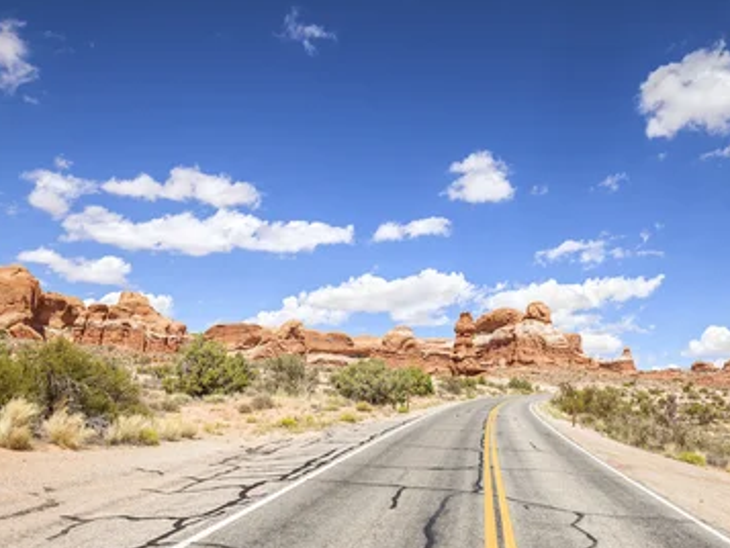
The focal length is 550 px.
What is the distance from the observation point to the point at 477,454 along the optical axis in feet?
48.1

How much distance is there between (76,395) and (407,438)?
31.1 ft

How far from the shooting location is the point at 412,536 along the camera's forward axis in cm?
669

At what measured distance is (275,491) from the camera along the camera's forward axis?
9185 millimetres

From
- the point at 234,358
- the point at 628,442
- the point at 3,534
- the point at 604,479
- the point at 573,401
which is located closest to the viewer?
the point at 3,534

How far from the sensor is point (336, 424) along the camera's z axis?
2234 centimetres

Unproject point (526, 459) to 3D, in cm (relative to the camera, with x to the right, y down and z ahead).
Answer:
(447, 513, 1443)

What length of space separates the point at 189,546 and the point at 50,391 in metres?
10.5

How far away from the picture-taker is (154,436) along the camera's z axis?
48.8 ft

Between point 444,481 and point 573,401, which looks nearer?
point 444,481

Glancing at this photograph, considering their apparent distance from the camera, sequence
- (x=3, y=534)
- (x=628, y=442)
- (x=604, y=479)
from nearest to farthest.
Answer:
(x=3, y=534) < (x=604, y=479) < (x=628, y=442)

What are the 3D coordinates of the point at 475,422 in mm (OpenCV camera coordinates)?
(5448, 7281, 25926)

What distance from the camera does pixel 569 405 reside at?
38.9 meters

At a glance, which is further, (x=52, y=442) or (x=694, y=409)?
(x=694, y=409)

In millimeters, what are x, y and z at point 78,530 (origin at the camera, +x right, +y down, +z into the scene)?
(-3266, 3019, 6752)

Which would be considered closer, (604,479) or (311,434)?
(604,479)

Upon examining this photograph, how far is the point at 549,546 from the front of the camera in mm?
6378

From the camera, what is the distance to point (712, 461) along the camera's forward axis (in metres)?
16.2

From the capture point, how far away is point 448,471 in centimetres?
1183

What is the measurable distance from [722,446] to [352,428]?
13.9 metres

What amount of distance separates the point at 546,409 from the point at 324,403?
19.9 metres

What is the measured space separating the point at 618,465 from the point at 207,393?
791 inches

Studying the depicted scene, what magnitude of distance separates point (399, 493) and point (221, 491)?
9.57 ft
